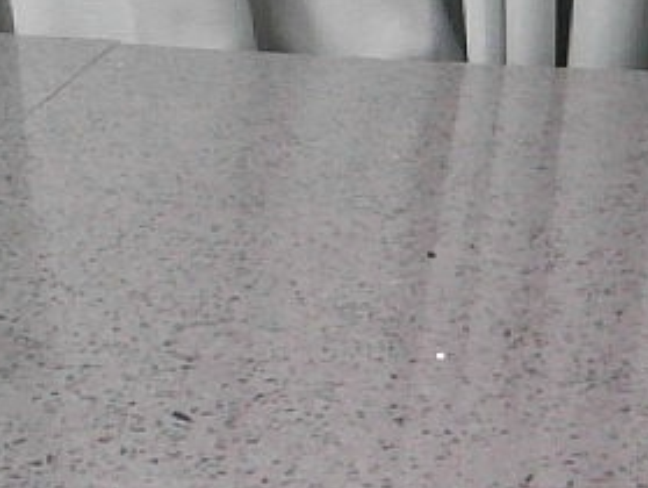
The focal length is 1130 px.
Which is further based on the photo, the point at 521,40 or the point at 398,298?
the point at 521,40

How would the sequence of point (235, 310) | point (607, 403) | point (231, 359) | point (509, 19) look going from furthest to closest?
point (509, 19), point (235, 310), point (231, 359), point (607, 403)

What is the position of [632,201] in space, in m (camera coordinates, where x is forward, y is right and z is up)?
(0.424, 0.117, 0.017)

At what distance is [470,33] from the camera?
0.621 metres

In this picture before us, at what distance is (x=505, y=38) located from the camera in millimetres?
619

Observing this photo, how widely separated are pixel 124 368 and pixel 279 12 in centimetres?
38.1

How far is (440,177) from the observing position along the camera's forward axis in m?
0.450

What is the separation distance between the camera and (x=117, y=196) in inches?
17.01

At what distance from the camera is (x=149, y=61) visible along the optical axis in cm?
60.1

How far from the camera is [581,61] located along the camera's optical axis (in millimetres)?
624

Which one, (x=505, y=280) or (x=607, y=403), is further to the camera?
(x=505, y=280)

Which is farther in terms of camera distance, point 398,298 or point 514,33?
point 514,33

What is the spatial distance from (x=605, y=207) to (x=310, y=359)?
15.5 cm

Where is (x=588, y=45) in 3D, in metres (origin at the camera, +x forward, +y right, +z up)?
(0.619, 0.144, 0.108)

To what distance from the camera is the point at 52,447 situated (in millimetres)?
279

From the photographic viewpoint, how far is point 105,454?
10.83 inches

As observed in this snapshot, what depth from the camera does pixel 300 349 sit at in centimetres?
32.0

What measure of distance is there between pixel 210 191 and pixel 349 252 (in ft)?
0.246

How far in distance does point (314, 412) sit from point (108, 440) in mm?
50

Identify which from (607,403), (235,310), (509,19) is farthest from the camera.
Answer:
(509,19)

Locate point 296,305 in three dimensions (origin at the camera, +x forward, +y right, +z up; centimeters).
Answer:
(34.7, -0.8, -1.9)

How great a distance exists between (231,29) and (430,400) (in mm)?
393

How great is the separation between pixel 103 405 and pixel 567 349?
0.417ft
